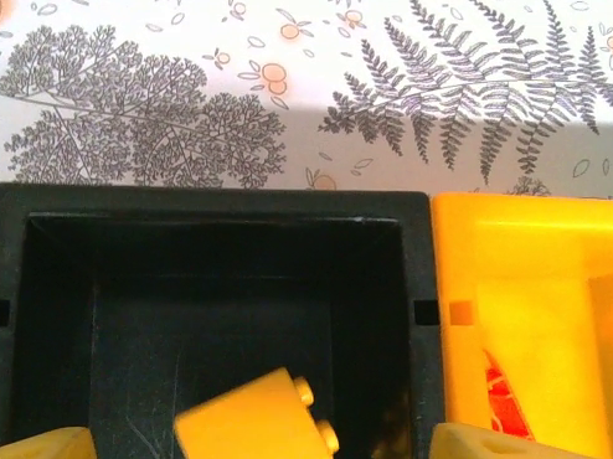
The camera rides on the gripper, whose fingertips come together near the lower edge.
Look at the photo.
[request] Say whether the arm needs to shift left or right to align with the black bin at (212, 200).
[reply] left
[request] how far is the hand from the yellow lego at the finger tips
A rough figure will do. Spell it out.
[reply] seven centimetres
[request] tcp to the black bin along the approach axis, how far
A rough figure will do. Spell it out.
[reply] six centimetres
[request] camera view, up or down, to get the fingers pointed at the black bin
[reply] up
